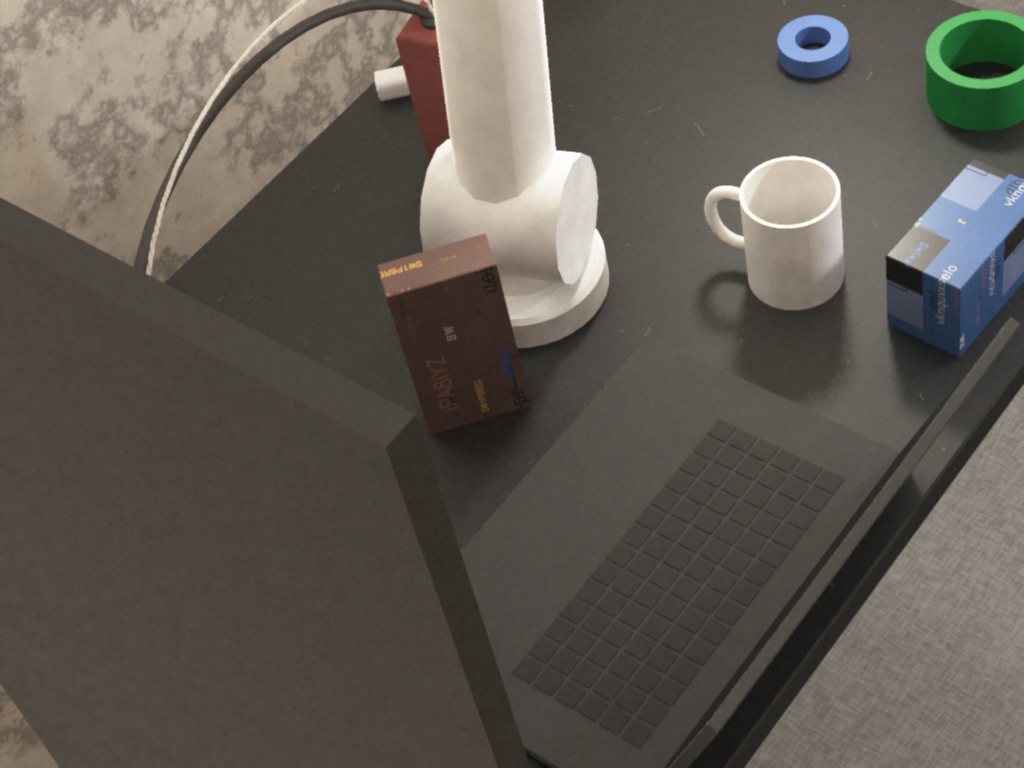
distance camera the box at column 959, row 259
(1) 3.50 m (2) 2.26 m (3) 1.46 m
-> (3)
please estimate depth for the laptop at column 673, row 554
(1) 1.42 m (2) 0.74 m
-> (1)
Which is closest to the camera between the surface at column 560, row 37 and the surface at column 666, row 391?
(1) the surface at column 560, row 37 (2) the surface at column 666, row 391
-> (2)
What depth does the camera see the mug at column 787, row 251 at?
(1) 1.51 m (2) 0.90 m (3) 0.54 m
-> (1)
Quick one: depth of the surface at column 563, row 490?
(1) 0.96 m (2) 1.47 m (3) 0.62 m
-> (2)
